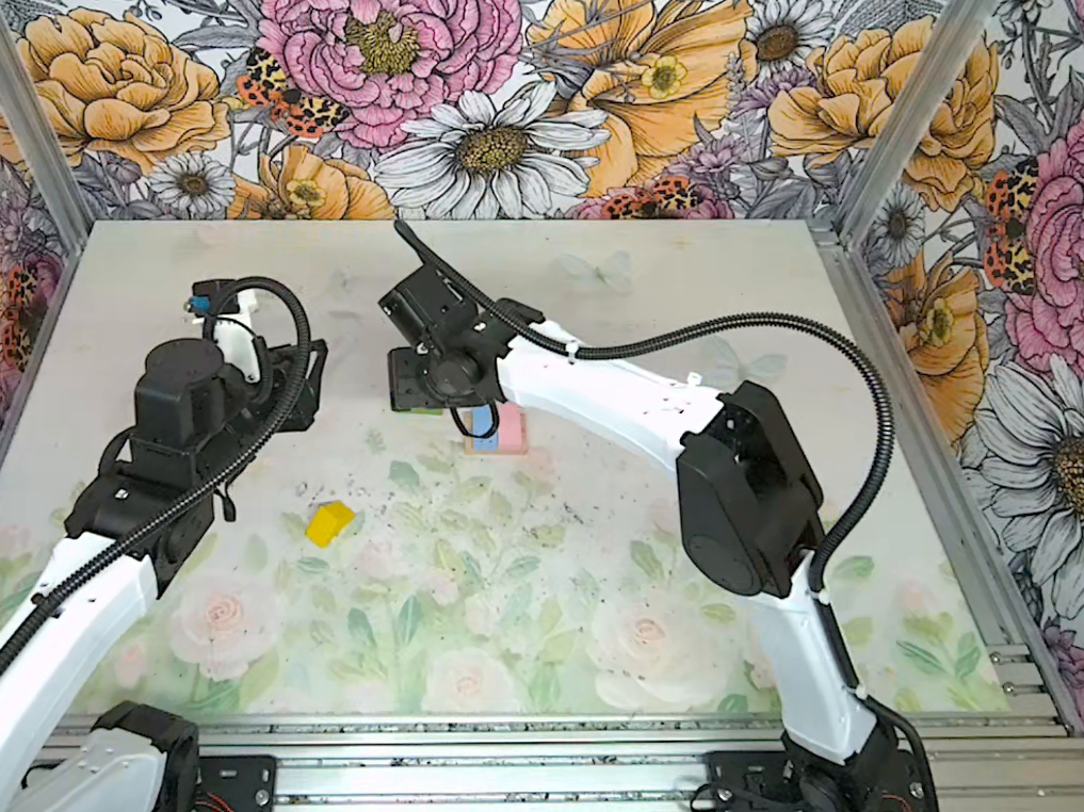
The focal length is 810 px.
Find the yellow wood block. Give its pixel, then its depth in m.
(334, 518), 0.919 m
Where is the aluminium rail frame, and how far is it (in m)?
(429, 780), 0.788 m
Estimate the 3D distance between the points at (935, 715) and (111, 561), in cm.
82.3
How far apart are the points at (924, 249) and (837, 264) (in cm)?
13.1
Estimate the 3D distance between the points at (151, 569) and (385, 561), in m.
0.401
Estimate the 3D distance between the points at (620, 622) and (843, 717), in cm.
26.3
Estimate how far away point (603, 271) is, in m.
1.178
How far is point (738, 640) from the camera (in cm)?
85.4
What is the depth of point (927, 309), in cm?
111.0
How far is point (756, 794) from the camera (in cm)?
75.4
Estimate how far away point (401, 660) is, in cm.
83.7
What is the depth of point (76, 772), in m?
0.580
